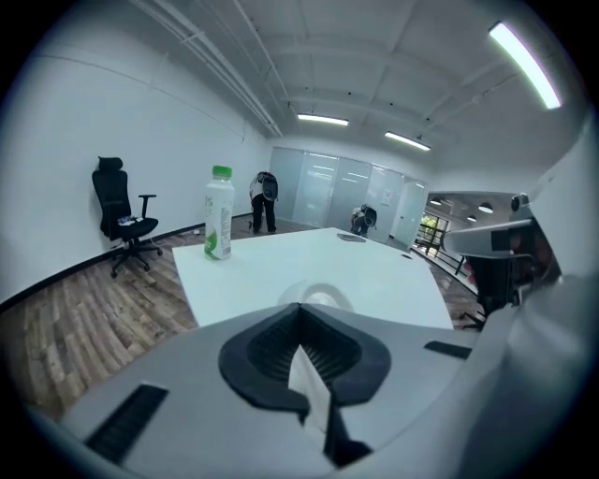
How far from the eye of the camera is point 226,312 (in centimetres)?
16.9

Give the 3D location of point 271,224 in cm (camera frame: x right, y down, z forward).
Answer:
(-55.6, -28.4, 294.9)

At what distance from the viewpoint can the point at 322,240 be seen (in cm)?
59.0

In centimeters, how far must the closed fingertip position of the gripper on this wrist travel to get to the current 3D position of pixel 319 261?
29.0

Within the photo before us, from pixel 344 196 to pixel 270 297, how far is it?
14.796 feet

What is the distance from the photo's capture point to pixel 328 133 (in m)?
3.778

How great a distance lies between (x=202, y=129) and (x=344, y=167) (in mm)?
3801

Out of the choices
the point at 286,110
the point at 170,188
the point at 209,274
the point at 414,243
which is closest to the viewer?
the point at 209,274

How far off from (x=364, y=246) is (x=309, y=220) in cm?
406.5

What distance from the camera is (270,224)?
2.944m

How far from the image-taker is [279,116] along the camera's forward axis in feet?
11.742

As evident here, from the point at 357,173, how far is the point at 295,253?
4.492 meters

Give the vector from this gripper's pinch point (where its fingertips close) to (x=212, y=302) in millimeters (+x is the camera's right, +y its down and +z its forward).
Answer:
(-132, 42, 68)

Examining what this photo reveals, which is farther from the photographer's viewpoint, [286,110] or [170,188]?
[286,110]

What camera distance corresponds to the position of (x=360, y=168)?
3.912 metres

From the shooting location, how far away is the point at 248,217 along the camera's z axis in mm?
4099

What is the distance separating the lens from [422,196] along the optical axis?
12.169ft

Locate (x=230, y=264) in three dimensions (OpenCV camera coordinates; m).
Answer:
(-0.144, 0.058, 0.283)

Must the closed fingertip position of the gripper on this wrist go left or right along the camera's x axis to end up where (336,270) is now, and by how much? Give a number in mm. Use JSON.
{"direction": "right", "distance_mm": 93}

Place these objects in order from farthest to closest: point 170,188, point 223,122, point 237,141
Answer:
point 237,141
point 223,122
point 170,188

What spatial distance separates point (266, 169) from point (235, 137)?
1.717 metres

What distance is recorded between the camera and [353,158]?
12.701 ft

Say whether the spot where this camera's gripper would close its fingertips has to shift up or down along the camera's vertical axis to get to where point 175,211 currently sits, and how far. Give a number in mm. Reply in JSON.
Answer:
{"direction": "up", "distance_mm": 470}

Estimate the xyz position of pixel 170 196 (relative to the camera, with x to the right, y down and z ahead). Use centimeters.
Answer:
(-196.3, -62.7, 170.1)

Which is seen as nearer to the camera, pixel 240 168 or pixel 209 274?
pixel 209 274

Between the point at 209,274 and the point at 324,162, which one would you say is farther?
the point at 324,162

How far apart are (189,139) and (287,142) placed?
3.164 metres
